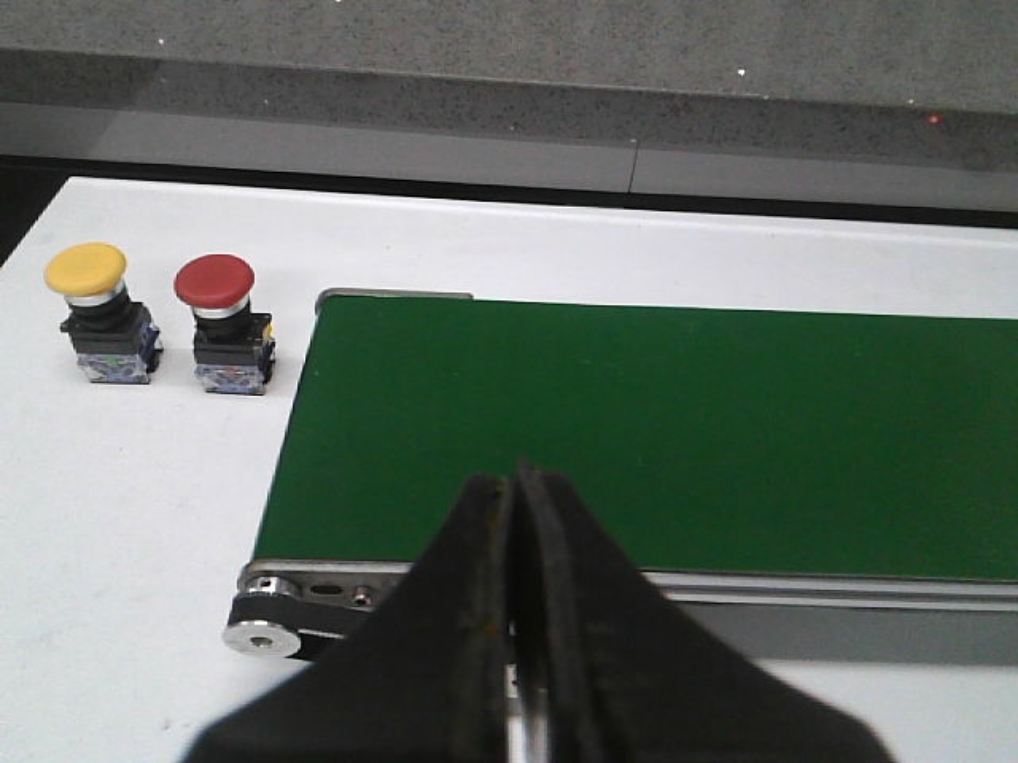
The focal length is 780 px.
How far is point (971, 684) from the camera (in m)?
0.341
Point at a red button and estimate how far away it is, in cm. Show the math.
Position in the image: (213, 282)
Edges: (175, 281), (253, 281)
Size in pixels = 253 - 175 = 78 px
Real size ≈ 3.8 cm
Distance from the camera = focal length * real size / size in pixels = 780 * 3.8 / 78 = 38.0 cm
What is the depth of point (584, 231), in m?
0.562
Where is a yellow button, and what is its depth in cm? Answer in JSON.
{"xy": [86, 269], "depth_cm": 39.8}
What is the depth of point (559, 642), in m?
0.076
